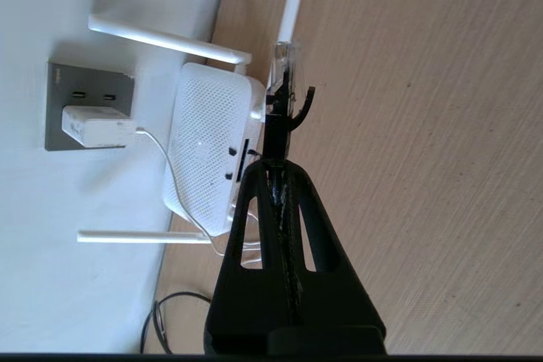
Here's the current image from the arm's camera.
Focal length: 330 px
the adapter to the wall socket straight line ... 5 centimetres
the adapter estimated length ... 7 centimetres
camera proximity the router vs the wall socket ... the wall socket
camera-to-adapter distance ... 31 centimetres
